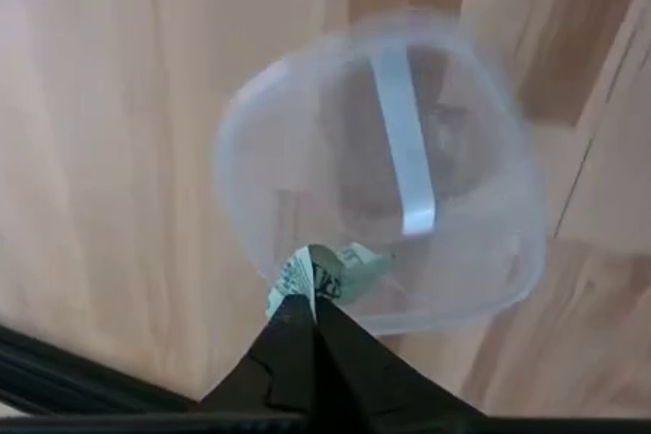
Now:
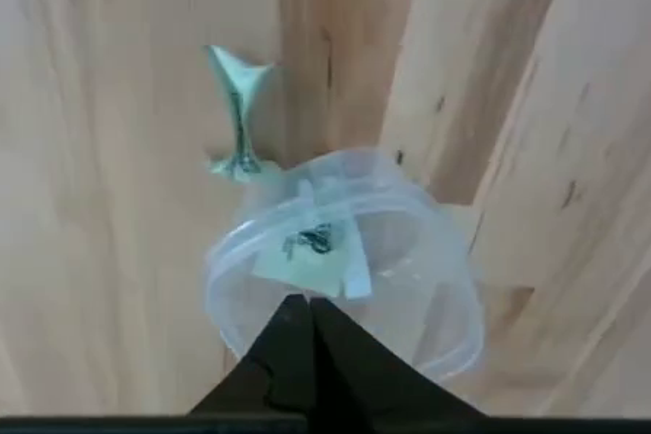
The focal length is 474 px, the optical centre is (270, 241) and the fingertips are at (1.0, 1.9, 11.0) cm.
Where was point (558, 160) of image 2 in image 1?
out of view
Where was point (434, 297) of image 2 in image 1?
[512, 245]
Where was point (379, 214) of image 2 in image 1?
[453, 117]
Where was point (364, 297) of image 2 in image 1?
[425, 233]
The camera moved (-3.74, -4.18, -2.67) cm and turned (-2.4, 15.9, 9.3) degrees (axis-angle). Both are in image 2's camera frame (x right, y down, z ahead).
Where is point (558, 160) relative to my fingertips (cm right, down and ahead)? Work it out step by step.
Match in image 1: out of view, so can't triangulate
Depth by eye ≈ 18.3 cm
Right of the camera ≈ 11.3 cm
Down from the camera ≈ -3.2 cm
Offset = (right, down, depth) - fingertips = (11.3, -3.2, 18.3) - (1.0, 1.9, 11.0) = (10.3, -5.1, 7.3) cm
If I closed now, would that point be between the fingertips? no
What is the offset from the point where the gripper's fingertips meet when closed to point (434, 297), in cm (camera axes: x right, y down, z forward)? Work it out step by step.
Match in image 1: (512, 245)
Lens distortion: small
Corrected for the turn = (512, 245) rotated by (2.4, -15.9, -9.3) degrees = (360, 200)
Shift in y = 200 - 297 = -97 px
Pixels from centre = 200 - 241 = -41 px
Depth = (focal length · move down - pixels from centre · move ahead) / shift = (474 · (-4.18) - (-41) · (-2.67)) / (-97) = (-1981.32 - 109.47) / (-97) = -2090.79 / (-97) = 21.6 cm
Right of the camera = (x - centre x) · depth / focal length = (434 - 270) · 21.6 / 474 = 7.5 cm
Down from the camera = (y - centre y) · depth / focal length = (297 - 241) · 21.6 / 474 = 2.6 cm
Offset = (right, down, depth) - fingertips = (7.5, 2.6, 21.6) - (1.0, 1.9, 11.0) = (6.5, 0.7, 10.6) cm
If I closed now, would that point be between the fingertips? no
